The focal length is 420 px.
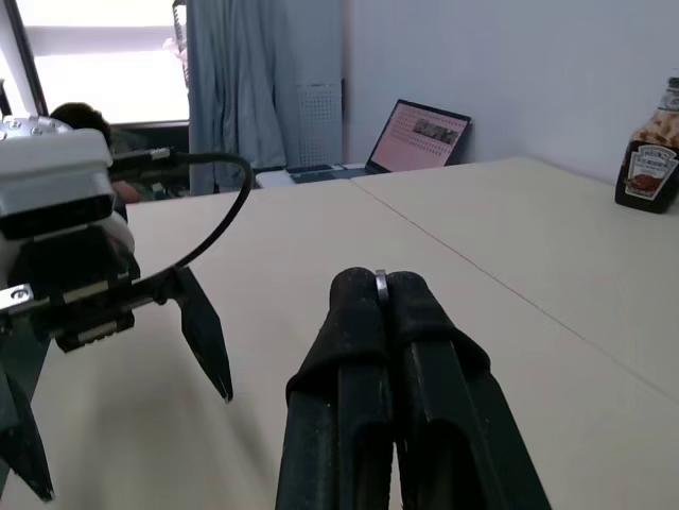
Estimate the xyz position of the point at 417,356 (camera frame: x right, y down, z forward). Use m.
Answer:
(0.013, 0.016, 0.065)

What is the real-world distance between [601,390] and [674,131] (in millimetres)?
463

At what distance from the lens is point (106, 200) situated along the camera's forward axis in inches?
7.07

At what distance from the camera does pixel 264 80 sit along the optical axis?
4.592ft

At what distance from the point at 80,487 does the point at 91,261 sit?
0.136 metres

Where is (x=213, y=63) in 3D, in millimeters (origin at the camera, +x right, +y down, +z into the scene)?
(-389, -617, 1340)

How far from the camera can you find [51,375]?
0.310m

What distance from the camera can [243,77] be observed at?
1364 mm

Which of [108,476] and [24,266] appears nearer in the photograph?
[24,266]

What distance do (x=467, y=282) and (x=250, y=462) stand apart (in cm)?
27.9

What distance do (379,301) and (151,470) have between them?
22.7 centimetres

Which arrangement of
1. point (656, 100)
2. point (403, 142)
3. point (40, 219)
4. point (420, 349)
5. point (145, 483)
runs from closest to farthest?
point (420, 349) → point (40, 219) → point (145, 483) → point (656, 100) → point (403, 142)

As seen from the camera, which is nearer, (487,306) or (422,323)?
(422,323)

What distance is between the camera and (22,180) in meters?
0.158

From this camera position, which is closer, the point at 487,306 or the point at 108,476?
the point at 108,476

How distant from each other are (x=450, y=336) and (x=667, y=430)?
0.975ft

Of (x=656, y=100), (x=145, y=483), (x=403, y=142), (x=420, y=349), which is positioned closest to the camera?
(x=420, y=349)

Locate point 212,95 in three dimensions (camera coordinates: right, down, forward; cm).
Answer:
(-40.3, -52.7, 137.7)

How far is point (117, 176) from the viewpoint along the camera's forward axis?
0.192 metres

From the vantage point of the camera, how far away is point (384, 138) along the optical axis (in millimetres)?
1296

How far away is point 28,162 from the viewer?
158 mm

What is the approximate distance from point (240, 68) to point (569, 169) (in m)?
1.036

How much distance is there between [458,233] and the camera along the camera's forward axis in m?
0.538
